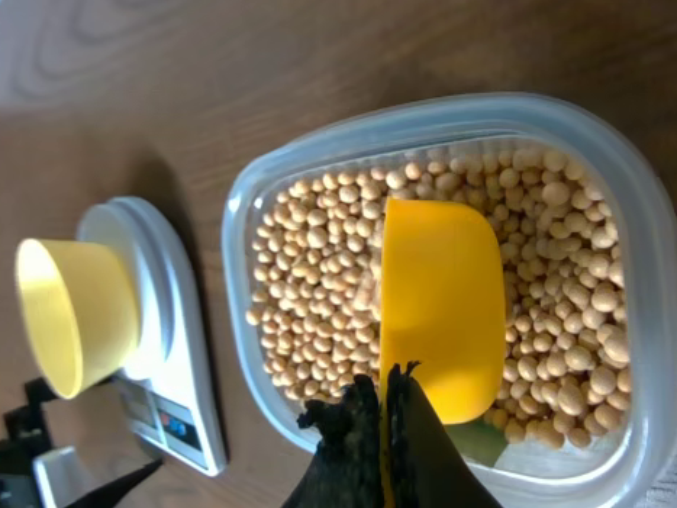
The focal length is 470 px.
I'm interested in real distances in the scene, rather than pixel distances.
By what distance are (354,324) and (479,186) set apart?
6.9cm

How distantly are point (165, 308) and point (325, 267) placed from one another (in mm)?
202

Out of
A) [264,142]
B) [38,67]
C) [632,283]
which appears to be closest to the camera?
[632,283]

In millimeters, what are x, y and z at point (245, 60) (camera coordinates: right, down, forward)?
(-56, -117, 287)

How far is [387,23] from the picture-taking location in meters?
0.21

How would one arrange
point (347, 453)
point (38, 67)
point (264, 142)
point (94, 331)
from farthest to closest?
1. point (38, 67)
2. point (94, 331)
3. point (264, 142)
4. point (347, 453)

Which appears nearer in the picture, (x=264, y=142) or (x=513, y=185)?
(x=513, y=185)

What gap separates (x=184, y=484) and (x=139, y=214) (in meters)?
0.25

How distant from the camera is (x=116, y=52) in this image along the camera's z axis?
396mm

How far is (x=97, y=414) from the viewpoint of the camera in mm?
570

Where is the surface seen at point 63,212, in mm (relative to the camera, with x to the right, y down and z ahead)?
(-306, -46, 541)

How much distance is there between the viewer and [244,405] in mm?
349

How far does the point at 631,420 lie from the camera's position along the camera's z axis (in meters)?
0.11

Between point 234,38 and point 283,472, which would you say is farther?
point 283,472

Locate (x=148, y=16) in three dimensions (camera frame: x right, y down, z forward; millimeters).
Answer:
(-140, -175, 353)

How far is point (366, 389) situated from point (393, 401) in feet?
0.04

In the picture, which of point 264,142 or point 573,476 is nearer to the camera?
point 573,476

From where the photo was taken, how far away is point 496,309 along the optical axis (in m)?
0.12

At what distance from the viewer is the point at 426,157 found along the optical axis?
0.493 feet

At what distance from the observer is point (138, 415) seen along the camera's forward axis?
1.472ft

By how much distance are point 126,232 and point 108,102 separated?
0.14m

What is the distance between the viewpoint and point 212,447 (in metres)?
0.37

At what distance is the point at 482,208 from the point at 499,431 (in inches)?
2.91
